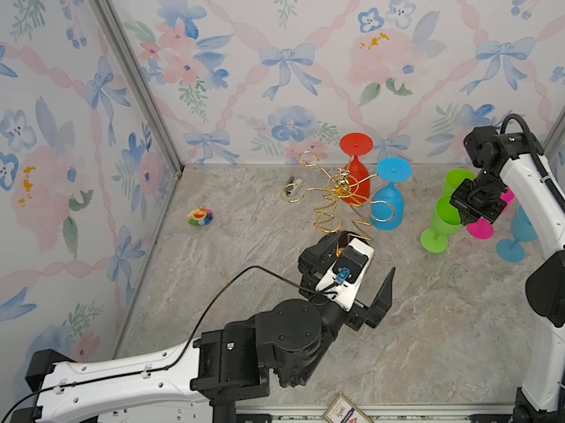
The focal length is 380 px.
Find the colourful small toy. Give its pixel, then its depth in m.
(199, 217), 1.086 m
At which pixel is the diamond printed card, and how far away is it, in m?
(342, 414), 0.769 m
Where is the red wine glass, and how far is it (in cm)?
(355, 145), 85.4 cm
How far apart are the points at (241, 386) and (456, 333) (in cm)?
61.8
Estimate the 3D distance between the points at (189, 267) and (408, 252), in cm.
58.8
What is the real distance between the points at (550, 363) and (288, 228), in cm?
70.3
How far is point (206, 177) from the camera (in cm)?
121.0
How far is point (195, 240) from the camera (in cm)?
105.4
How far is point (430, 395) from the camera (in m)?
0.808
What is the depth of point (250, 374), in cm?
43.2
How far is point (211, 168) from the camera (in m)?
1.233
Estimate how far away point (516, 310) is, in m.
0.931
